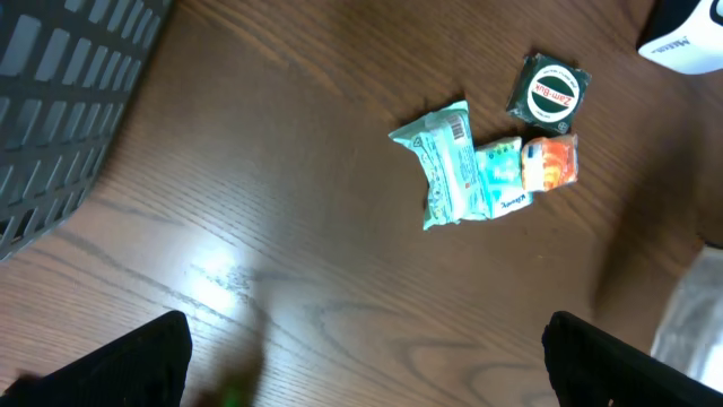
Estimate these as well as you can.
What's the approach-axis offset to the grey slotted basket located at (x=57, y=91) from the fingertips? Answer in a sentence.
In the gripper's forward direction, the gap from the tips to the grey slotted basket located at (x=57, y=91) measures 0.136 meters.
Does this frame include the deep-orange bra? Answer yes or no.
No.
